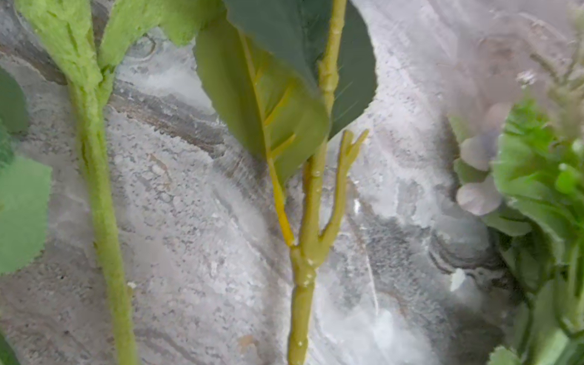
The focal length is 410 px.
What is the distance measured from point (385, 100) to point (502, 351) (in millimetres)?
120

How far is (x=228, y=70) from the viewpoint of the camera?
0.175 meters

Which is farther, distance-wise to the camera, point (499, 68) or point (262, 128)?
point (499, 68)

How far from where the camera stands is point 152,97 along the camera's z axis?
17.1 cm

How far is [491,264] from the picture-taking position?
23.7 cm

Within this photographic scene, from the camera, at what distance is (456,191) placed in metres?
0.239

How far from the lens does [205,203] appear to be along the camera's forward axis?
170mm

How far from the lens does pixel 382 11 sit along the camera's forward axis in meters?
0.250

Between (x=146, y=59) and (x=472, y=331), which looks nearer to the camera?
(x=146, y=59)

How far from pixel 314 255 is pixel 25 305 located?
10.8cm

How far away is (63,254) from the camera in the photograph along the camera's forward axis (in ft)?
0.455

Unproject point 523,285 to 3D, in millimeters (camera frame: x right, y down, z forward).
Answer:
(108, 47, 226)

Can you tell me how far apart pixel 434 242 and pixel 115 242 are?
0.156 meters

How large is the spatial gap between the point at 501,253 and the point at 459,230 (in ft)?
0.071

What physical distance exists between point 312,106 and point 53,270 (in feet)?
0.364

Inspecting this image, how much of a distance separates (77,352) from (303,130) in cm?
11.3

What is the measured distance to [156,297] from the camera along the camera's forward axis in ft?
0.496

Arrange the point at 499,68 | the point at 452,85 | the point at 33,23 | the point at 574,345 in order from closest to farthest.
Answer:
the point at 33,23, the point at 574,345, the point at 452,85, the point at 499,68

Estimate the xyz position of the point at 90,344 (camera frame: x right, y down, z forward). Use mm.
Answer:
(-73, 55, 136)

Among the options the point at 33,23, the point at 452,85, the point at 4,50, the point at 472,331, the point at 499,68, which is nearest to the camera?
the point at 33,23

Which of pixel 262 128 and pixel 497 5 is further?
pixel 497 5

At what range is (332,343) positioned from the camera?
7.17 inches

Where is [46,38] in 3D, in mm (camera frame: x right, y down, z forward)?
(-86, -47, 128)
